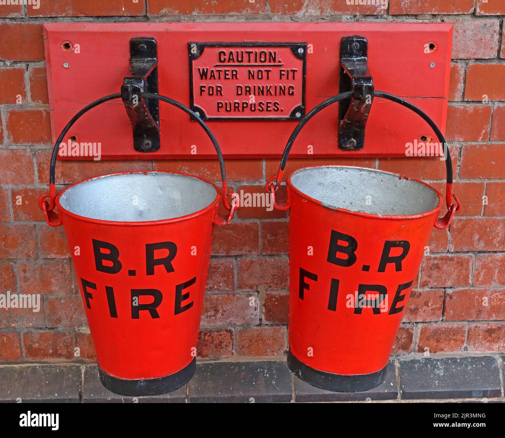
When you look at this photo, can you tell me which of the two, the brick at pixel [82, 168] or the red fire bucket at pixel [140, 265], is positioned farther away from the camera that took it?

the brick

Report the depth value at the red painted wooden board. Give it in m.

1.61 metres

What's the distance from my viewpoint to the bucket rim at pixel [139, 223] in m?

1.36 metres

Tell me the actual length of the red fire bucket at pixel [140, 265]. Give it in m.

0.52 metres

